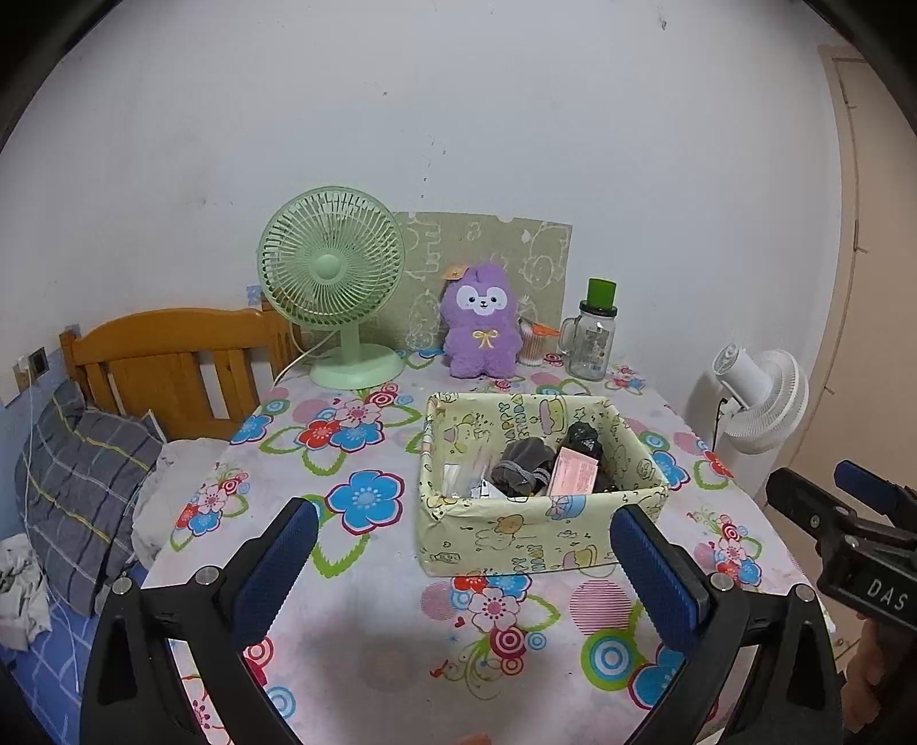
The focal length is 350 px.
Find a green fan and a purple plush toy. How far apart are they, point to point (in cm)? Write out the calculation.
Green fan: pixel (332, 249), depth ≈ 41.8 cm
Purple plush toy: pixel (479, 304), depth ≈ 60.7 cm
Difference in the image plane ≈ 20.6 cm
Depth difference = 60.7 − 41.8 = 18.9 cm
Total distance = √(difference in the image plane² + depth difference²) = √(20.6² + 18.9²) = 28.0 cm
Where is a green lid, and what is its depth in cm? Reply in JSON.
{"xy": [600, 295], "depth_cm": 57.3}
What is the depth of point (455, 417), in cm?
36.5
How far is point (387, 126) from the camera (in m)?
0.511
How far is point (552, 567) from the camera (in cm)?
27.2
